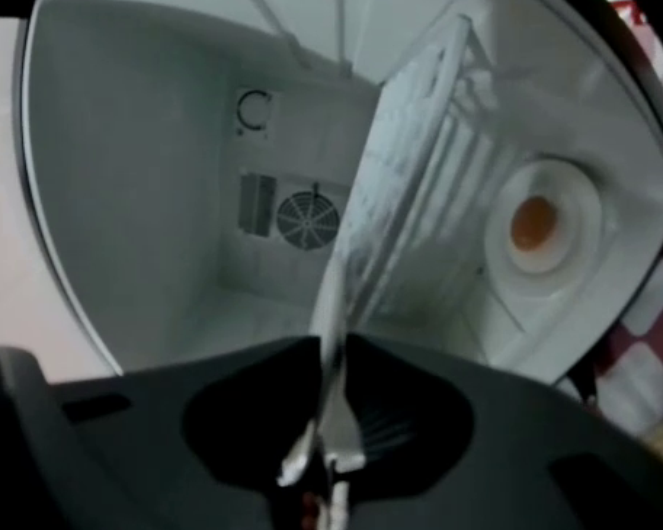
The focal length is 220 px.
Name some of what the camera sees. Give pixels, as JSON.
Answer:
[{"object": "wire shelf", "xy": [390, 163]}]

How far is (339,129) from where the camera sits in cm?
21.6

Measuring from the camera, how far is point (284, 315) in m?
0.357

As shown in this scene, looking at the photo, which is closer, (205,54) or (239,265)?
(205,54)

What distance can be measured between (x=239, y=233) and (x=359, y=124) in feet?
0.716

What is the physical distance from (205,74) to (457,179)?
30.9 cm

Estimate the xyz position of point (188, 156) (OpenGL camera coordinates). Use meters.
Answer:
(-0.149, 0.109, -0.183)

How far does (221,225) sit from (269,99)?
184mm

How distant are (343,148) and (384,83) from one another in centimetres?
8.7

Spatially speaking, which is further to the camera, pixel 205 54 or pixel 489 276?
pixel 489 276

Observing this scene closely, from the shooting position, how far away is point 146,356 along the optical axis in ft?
0.646

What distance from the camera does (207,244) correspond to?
28.7cm

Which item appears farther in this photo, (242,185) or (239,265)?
(239,265)

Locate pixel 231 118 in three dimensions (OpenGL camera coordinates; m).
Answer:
(-0.118, 0.169, -0.207)

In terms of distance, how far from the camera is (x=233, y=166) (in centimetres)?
24.3

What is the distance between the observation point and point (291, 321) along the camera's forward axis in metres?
0.352

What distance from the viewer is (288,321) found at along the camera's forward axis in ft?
1.152

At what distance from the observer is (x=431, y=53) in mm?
71
